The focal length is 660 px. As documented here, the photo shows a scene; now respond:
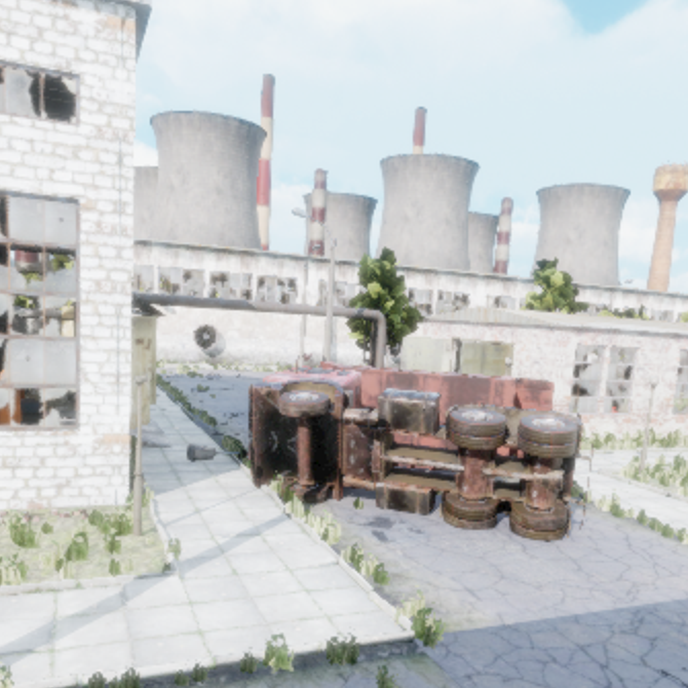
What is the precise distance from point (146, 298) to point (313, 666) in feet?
98.6

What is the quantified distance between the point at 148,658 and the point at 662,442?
2616 cm

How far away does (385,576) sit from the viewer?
1146cm

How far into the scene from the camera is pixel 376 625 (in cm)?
987

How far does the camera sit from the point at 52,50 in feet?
47.5

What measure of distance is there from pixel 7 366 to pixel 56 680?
2633 cm

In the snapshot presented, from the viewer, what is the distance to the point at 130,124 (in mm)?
15100

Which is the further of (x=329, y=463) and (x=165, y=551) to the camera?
(x=329, y=463)

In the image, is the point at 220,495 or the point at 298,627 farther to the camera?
the point at 220,495

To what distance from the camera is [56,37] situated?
14488 mm

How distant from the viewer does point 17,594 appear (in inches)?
401

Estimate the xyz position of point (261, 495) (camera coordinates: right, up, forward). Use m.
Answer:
(-2.17, -4.05, 16.86)

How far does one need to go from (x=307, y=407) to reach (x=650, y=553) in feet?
27.8

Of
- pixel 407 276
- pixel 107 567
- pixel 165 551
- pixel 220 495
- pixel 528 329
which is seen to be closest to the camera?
pixel 107 567

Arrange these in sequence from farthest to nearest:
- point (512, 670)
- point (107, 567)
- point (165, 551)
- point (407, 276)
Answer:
1. point (407, 276)
2. point (165, 551)
3. point (107, 567)
4. point (512, 670)

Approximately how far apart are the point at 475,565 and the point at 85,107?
41.4 ft

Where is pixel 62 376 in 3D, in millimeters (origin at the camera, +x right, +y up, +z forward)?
(-13563, -1747, 31653)

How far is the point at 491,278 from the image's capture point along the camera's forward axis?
67136 mm

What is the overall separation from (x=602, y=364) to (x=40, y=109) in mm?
24821

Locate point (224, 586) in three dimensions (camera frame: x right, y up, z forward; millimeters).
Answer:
(-2079, -4246, 10997)

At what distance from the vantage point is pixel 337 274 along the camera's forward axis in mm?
60923

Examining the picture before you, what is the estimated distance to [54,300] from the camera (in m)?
74.3
